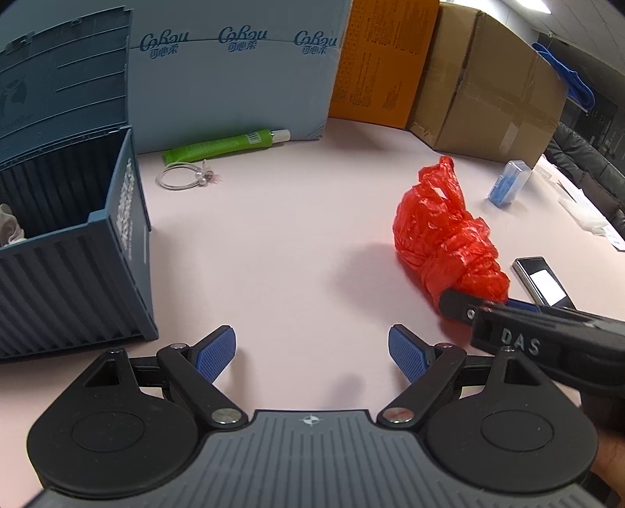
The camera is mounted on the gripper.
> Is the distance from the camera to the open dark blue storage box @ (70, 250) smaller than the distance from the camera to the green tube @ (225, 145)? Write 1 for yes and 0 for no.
1
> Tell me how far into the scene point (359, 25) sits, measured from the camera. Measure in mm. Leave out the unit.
360
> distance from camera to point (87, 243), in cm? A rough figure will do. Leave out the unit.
10
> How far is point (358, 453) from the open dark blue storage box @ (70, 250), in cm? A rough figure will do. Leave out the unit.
13
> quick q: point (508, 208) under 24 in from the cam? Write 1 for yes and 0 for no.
1
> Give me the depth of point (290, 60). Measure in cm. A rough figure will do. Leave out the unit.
29
